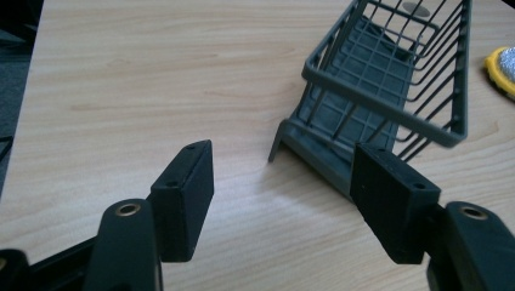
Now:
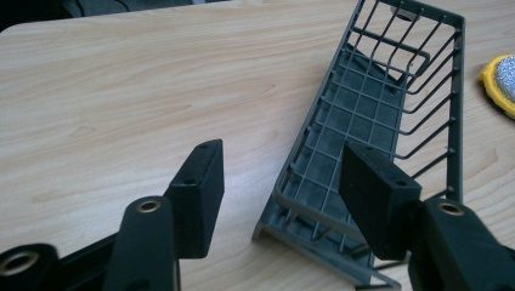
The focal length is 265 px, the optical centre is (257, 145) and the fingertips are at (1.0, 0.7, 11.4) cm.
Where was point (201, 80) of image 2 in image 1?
[227, 37]
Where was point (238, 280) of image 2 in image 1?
[254, 192]
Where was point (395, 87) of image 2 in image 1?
[401, 63]
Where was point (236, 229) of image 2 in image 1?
[253, 153]
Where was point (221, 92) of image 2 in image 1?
[245, 49]
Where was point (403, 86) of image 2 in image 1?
[410, 62]
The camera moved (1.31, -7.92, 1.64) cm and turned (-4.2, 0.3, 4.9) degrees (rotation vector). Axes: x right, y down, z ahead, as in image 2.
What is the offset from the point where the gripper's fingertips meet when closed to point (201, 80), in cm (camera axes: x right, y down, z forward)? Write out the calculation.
In image 1: (227, 37)
Lens distortion: small
With the camera's turn undone = (227, 37) rotated by (4.2, -0.3, -4.9) degrees = (214, 17)
Shift in y = 17 - 80 = -63 px
Pixels from centre = 17 - 145 = -128 px
Depth = (focal length * move down - pixels from centre * move ahead) / shift = (265 * (-7.92) - (-128) * 1.64) / (-63) = (-2098.8 - (-209.92)) / (-63) = -1888.88 / (-63) = 30.0 cm
Right of the camera = (x - centre x) * depth / focal length = (201 - 257) * 30.0 / 265 = -6.3 cm
Down from the camera = (y - centre y) * depth / focal length = (80 - 145) * 30.0 / 265 = -7.4 cm
From the fingertips = (right, down, depth) - fingertips = (-6.3, -7.4, 30.0) - (1.0, 0.7, 11.4) = (-7.3, -8.1, 18.6) cm
Would the fingertips close on that exact spot? no
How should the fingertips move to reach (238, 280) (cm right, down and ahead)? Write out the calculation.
In image 1: (254, 192)
Lens distortion: small
With the camera's turn undone = (254, 192) rotated by (4.2, -0.3, -4.9) degrees = (256, 172)
Shift in y = 172 - 280 = -108 px
Pixels from centre = 172 - 145 = 27 px
Depth = (focal length * move down - pixels from centre * move ahead) / shift = (265 * (-7.92) - 27 * 1.64) / (-108) = (-2098.8 - 44.28) / (-108) = -2143.08 / (-108) = 19.8 cm
Right of the camera = (x - centre x) * depth / focal length = (238 - 257) * 19.8 / 265 = -1.4 cm
Down from the camera = (y - centre y) * depth / focal length = (280 - 145) * 19.8 / 265 = 10.1 cm
From the fingertips = (right, down, depth) - fingertips = (-1.4, 10.1, 19.8) - (1.0, 0.7, 11.4) = (-2.4, 9.4, 8.4) cm
Would the fingertips close on that exact spot? no
